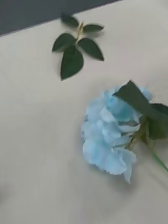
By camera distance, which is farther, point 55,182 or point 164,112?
point 164,112

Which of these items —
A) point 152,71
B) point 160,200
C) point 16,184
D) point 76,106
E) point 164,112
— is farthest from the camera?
point 152,71

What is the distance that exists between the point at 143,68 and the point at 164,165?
0.647 feet

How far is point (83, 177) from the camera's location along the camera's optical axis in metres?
0.354

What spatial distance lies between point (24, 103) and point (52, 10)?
4.800 feet

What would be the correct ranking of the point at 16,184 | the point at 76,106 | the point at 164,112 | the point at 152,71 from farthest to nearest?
the point at 152,71 → the point at 164,112 → the point at 76,106 → the point at 16,184

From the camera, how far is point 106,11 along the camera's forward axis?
55.8 centimetres

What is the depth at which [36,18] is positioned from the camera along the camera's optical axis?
63.34 inches

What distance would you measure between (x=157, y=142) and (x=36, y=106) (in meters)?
0.203

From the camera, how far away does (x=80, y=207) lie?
333mm

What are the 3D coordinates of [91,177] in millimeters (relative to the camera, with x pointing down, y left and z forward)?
(89, -11, 358)

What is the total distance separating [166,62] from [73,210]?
1.168 ft

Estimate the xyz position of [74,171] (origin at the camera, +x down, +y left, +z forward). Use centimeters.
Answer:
(8.1, 1.3, 35.4)

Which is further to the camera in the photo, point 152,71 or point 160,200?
point 152,71

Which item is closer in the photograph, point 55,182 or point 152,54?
point 55,182

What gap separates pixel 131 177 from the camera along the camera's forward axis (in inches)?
14.74

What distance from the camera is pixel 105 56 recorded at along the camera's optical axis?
48.5 centimetres

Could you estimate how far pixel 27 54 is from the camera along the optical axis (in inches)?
17.08

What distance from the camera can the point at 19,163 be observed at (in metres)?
0.339

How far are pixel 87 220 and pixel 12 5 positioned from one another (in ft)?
5.149

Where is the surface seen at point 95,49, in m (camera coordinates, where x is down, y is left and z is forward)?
(-0.117, -0.022, 0.478)

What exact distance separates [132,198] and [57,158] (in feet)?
0.386

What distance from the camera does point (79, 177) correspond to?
353 millimetres
